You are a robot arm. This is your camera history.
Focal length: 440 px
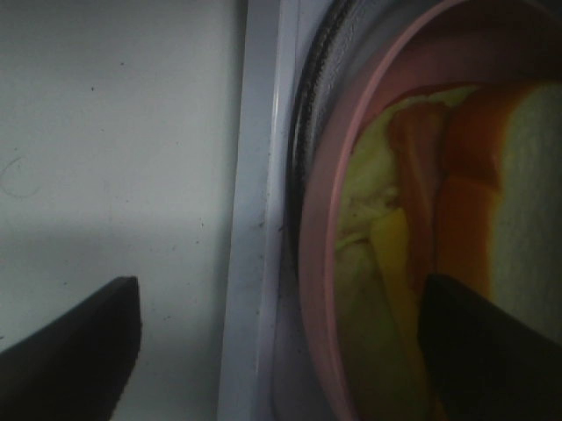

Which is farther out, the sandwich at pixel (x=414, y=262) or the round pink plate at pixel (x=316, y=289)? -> The sandwich
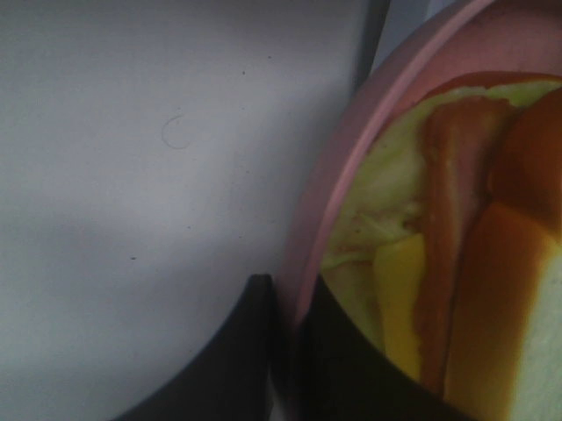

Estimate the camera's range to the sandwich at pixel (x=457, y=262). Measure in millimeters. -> 114 mm
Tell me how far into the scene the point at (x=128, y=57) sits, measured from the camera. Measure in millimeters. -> 184 mm
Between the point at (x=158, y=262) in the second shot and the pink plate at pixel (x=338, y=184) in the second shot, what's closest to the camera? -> The pink plate at pixel (x=338, y=184) in the second shot
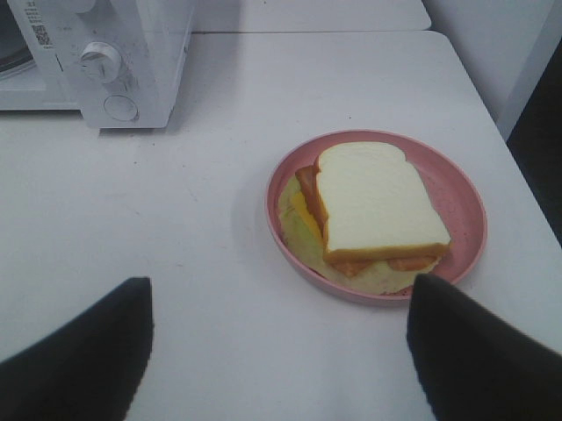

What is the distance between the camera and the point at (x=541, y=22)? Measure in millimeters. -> 494 mm
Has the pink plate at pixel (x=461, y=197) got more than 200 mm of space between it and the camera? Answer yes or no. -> Yes
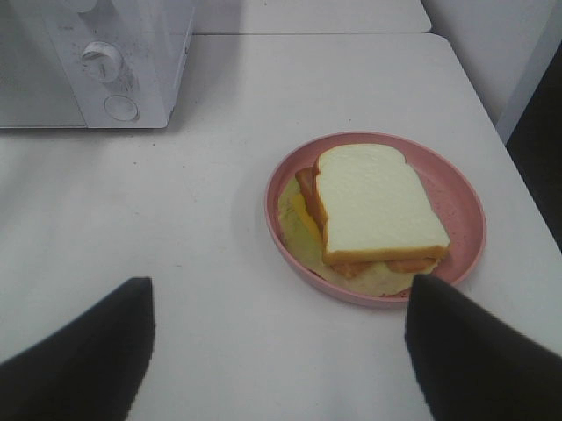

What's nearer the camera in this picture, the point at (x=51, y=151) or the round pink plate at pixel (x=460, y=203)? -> The round pink plate at pixel (x=460, y=203)
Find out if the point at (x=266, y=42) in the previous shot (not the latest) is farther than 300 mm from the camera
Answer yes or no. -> Yes
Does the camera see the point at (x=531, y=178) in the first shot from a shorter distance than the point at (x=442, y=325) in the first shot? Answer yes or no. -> No
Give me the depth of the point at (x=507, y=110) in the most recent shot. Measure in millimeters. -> 574 mm
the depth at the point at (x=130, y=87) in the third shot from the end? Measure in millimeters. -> 186 mm
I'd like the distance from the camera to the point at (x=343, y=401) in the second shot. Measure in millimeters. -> 64 mm
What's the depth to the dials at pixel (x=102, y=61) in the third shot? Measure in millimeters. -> 431 mm
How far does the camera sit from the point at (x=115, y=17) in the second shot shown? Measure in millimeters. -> 179 mm
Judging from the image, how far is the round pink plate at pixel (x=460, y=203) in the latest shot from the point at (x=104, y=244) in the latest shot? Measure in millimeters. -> 356 mm
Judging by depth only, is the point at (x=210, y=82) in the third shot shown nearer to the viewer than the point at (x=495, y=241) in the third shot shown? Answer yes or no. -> No
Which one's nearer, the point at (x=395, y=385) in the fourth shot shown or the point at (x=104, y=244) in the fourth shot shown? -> The point at (x=395, y=385) in the fourth shot shown
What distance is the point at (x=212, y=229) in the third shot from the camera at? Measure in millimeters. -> 440 mm
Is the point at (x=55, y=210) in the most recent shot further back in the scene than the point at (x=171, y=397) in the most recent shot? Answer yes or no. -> Yes
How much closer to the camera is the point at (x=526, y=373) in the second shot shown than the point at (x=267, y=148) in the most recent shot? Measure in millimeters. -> 414 mm
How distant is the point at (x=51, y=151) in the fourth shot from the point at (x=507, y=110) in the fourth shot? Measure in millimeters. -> 568 mm
